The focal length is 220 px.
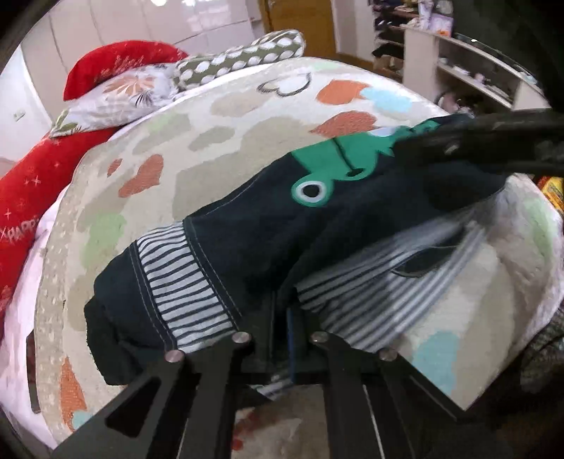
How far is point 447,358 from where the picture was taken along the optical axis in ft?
0.312

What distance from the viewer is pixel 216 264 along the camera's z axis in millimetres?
124

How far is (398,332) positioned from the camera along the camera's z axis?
0.112 metres

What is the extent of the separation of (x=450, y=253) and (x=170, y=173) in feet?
1.026

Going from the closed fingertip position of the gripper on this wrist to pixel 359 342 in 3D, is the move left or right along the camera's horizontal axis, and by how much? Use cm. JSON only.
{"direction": "right", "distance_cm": 4.7}

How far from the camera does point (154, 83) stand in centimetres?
46.3

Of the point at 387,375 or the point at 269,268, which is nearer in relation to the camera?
the point at 387,375

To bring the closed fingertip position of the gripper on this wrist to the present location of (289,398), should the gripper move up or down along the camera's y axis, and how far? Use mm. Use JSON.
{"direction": "down", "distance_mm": 64}

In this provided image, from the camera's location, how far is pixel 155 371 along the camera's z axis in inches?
2.14

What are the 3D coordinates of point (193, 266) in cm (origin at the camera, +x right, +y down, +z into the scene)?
(-5.2, 1.8, 12.4)

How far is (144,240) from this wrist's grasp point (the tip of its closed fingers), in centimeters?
10.2

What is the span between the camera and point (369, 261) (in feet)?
0.411

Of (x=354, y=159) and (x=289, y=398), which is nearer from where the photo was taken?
(x=289, y=398)

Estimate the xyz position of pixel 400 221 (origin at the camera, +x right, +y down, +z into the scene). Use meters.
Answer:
(0.077, -0.010, 0.123)

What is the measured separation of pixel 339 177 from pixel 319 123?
0.411 ft

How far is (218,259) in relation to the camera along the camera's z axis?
126mm

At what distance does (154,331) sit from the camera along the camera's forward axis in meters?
0.107

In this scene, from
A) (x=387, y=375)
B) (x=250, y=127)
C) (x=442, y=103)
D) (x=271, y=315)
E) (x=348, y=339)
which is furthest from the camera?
(x=442, y=103)

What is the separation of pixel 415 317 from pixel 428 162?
9.5cm

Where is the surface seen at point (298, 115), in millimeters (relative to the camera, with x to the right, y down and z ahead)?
(26, -169, 269)

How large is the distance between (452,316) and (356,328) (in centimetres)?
7.5

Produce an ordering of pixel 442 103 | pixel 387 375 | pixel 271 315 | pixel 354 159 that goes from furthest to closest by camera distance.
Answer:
pixel 442 103, pixel 354 159, pixel 271 315, pixel 387 375

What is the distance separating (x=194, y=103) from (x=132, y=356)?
46.5cm

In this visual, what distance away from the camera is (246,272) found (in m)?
0.121

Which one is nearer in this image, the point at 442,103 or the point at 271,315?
the point at 271,315

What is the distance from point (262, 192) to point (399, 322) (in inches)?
5.50

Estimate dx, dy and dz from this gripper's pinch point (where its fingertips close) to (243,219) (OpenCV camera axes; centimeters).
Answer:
(-2.6, -4.7, 2.1)
